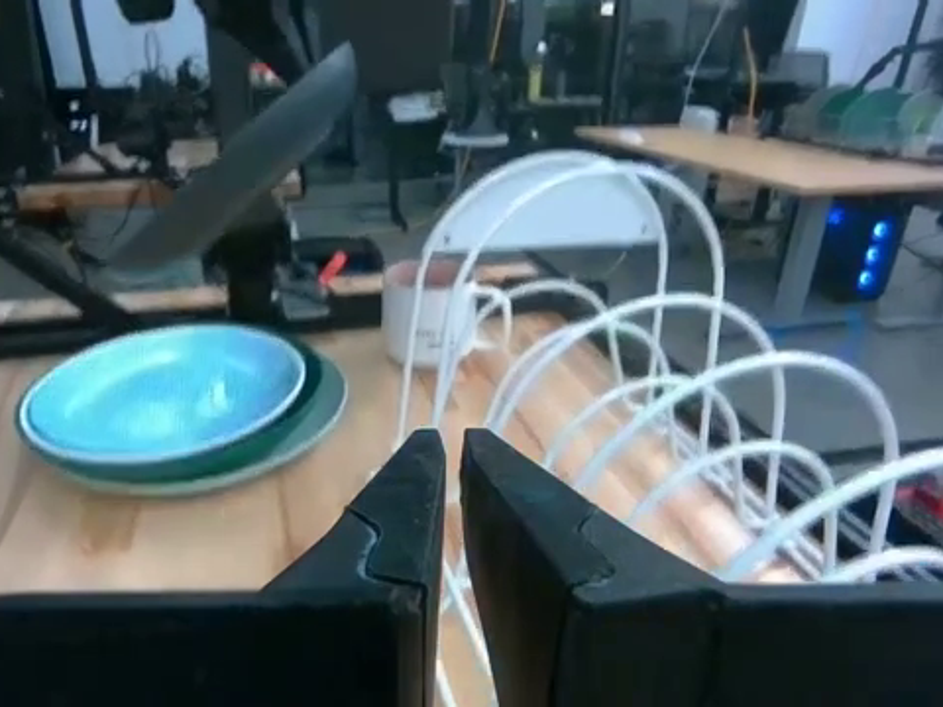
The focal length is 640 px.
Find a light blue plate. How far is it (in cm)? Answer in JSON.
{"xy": [173, 389], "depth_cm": 57.3}
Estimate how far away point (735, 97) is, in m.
3.616
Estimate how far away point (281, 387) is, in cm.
54.5
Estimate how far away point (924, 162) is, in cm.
270.0
